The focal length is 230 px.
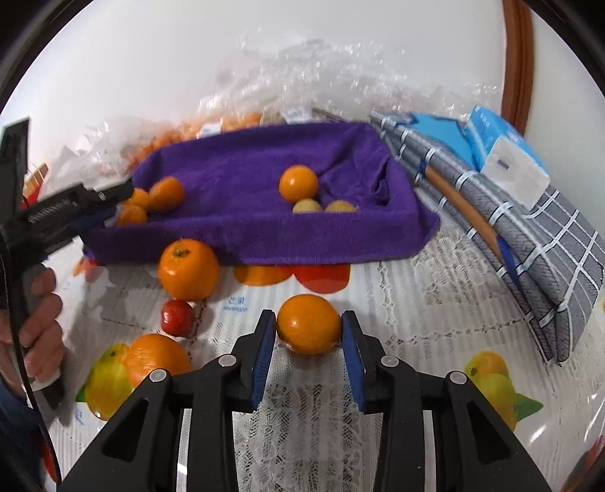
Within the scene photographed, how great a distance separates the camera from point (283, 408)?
0.330ft

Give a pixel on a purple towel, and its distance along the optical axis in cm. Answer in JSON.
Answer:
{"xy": [265, 170], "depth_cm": 24.9}

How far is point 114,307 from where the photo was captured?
0.15 m

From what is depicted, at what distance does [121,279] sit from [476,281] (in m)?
0.30

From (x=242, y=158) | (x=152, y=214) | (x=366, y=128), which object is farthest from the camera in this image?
(x=242, y=158)

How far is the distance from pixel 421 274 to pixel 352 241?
0.180 ft

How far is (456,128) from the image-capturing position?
258 mm

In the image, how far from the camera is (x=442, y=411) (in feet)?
0.19

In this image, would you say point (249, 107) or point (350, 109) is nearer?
point (350, 109)

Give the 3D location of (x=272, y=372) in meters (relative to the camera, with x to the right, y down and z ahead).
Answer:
(-0.019, 0.063, 0.114)

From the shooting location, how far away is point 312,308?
10.5cm

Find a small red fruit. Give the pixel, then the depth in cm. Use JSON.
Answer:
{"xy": [177, 317], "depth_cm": 12.2}

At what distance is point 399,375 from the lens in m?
0.07

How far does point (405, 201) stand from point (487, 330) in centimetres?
10.7

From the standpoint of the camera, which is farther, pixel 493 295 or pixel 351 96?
pixel 351 96

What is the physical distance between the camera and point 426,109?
32.5 cm

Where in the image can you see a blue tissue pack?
[503, 151]

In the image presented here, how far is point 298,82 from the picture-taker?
0.33 meters

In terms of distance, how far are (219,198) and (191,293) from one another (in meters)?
0.12

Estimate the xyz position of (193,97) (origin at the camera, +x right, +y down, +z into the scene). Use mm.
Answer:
(-242, -340, 367)

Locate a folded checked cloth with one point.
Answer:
(529,227)
